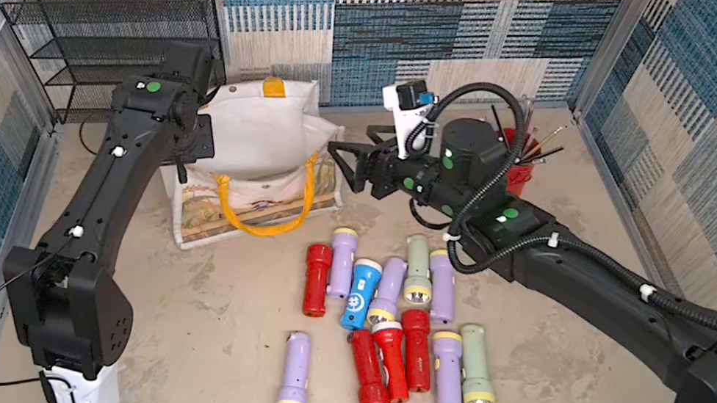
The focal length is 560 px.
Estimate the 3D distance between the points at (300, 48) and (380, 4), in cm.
18.6
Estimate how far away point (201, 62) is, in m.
0.712
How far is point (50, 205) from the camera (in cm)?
108.8
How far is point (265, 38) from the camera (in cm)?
113.0
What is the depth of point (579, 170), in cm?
113.5
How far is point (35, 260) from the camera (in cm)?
49.7
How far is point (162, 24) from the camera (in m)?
1.108
